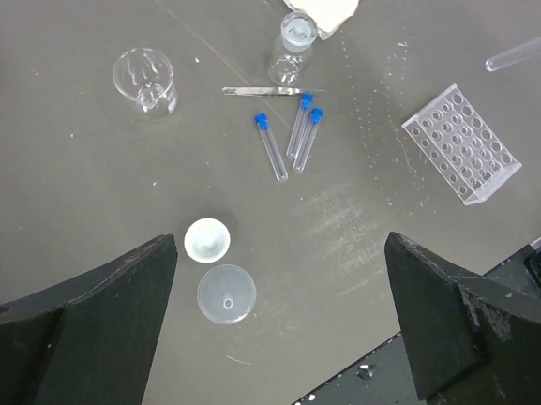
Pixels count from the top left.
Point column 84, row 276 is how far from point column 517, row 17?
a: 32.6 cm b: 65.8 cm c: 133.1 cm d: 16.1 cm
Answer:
b
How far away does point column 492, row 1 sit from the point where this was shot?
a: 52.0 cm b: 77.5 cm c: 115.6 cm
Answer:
a
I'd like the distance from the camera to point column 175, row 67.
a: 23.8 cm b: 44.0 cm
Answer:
b
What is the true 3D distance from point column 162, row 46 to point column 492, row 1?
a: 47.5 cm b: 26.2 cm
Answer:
a
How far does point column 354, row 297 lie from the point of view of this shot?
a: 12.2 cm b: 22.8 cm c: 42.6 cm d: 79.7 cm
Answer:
c
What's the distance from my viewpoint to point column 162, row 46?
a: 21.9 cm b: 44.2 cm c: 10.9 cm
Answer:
b
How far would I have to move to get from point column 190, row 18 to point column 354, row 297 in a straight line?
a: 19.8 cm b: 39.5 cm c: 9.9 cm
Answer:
b
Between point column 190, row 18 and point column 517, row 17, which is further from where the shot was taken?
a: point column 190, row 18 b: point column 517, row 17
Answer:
b
